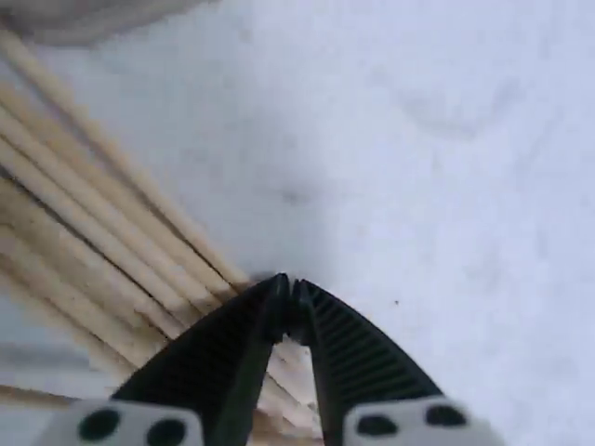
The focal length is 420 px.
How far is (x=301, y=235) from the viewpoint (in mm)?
135

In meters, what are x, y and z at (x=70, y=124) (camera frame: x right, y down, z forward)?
(-0.060, -0.025, 0.107)

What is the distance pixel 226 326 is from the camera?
105mm

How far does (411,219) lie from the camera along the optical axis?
135 millimetres

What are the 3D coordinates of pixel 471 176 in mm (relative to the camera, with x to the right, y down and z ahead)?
(52, -15, 132)

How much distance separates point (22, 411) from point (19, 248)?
5.4 centimetres

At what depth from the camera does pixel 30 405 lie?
12.7cm

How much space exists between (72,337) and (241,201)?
0.06 m

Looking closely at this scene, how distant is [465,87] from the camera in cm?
12.3

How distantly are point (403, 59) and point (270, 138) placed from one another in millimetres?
44

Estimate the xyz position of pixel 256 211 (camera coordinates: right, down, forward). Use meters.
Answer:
(-0.016, -0.004, 0.131)

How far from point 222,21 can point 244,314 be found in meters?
0.08

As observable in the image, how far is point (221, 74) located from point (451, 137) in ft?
0.23

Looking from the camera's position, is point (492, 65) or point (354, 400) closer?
point (354, 400)

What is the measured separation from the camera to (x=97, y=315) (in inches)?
4.72

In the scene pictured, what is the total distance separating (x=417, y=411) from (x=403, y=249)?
0.218 ft

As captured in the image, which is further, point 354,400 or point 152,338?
point 152,338

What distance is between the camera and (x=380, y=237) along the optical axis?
0.14 metres

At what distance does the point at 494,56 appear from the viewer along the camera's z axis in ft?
0.40

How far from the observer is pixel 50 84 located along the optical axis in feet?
0.34

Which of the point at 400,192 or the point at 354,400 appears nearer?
the point at 354,400
